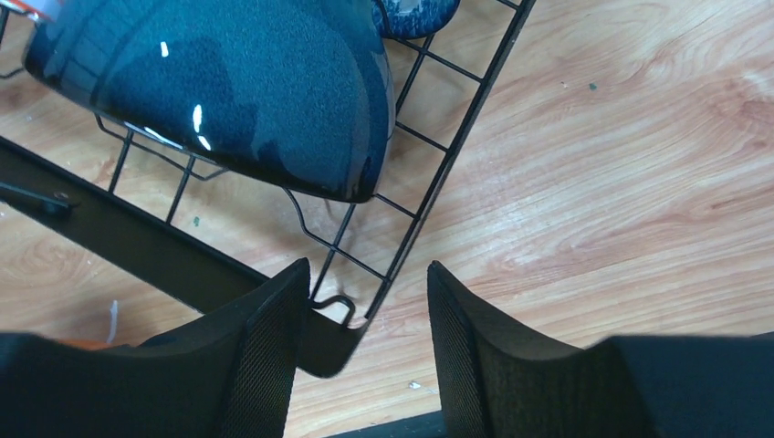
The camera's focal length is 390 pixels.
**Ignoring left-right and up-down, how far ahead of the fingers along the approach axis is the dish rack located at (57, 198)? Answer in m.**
0.038 metres

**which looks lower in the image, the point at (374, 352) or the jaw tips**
The point at (374, 352)

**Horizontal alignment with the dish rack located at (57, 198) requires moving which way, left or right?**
Left

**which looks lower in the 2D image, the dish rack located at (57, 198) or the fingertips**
The fingertips

